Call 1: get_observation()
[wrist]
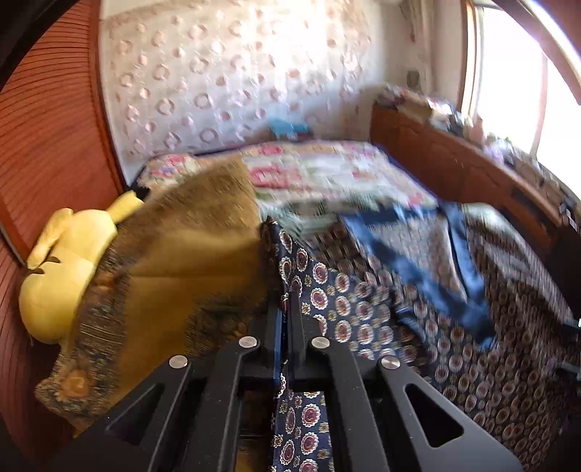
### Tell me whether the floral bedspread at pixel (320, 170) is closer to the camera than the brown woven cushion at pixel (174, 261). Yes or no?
No

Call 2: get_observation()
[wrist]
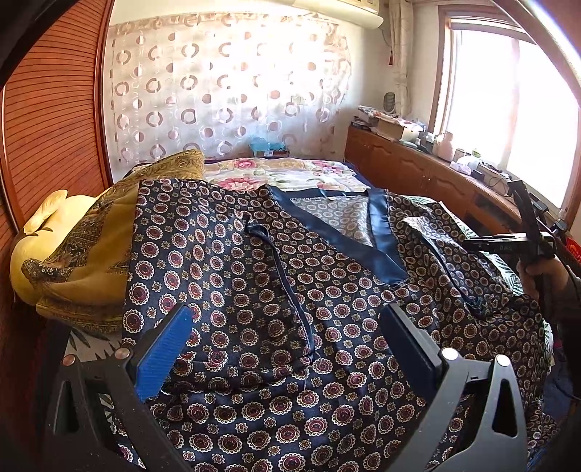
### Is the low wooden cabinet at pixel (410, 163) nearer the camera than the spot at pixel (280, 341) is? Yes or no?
No

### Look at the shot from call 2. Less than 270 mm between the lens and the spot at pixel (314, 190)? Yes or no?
No

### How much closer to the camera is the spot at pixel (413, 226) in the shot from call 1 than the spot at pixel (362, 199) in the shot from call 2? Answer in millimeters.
103 mm

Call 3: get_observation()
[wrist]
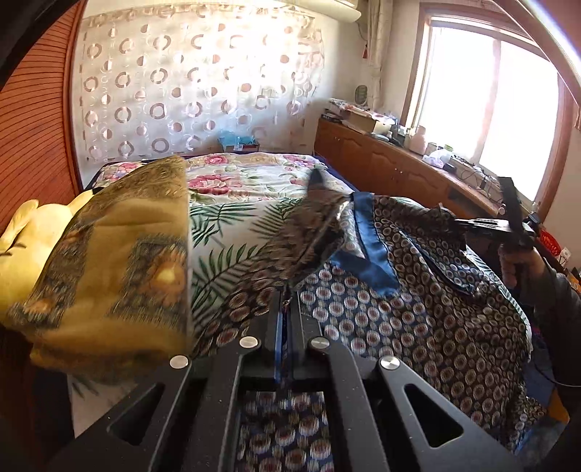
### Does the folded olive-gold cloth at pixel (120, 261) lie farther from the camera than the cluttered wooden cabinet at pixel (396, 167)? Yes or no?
No

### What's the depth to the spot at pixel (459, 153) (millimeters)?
1261 mm

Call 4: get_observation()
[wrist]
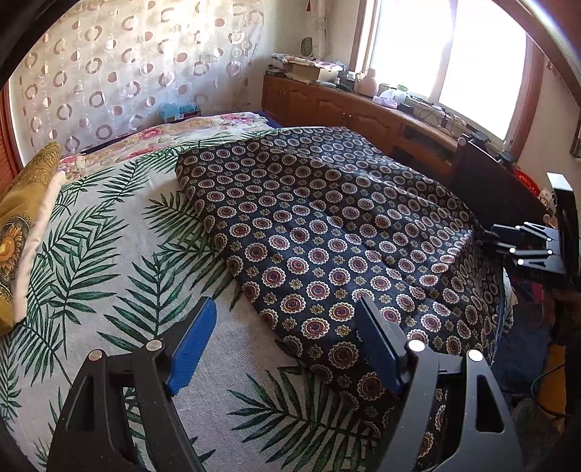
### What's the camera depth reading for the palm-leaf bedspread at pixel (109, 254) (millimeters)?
159 mm

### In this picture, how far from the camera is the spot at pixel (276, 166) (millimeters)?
242 mm

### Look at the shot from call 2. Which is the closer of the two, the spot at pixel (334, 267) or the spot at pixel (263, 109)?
The spot at pixel (334, 267)

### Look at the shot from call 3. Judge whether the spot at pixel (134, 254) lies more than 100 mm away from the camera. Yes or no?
Yes

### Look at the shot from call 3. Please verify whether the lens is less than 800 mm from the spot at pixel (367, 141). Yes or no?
No

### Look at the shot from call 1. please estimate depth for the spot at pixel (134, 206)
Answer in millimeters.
511 mm

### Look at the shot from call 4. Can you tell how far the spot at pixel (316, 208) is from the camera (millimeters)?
207 mm

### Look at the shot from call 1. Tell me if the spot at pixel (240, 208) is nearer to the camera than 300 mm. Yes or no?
Yes

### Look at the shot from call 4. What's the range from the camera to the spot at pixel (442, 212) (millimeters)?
214 mm

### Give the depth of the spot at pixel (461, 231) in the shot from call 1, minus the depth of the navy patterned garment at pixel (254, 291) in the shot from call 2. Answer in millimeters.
43 mm

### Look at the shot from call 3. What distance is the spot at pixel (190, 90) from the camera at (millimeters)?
1405 mm

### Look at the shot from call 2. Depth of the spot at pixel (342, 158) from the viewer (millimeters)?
2214 mm

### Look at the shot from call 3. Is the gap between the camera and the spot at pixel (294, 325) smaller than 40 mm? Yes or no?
No

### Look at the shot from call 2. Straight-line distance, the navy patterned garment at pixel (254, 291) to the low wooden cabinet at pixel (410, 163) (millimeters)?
1659 mm

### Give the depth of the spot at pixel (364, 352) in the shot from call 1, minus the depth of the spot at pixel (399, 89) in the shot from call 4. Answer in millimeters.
-980 mm

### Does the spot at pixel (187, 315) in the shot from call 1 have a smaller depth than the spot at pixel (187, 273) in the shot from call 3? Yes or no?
Yes

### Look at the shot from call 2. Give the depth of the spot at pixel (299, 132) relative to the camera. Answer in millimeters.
1935 mm

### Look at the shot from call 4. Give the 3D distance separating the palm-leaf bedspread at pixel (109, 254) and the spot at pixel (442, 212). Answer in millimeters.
355 mm

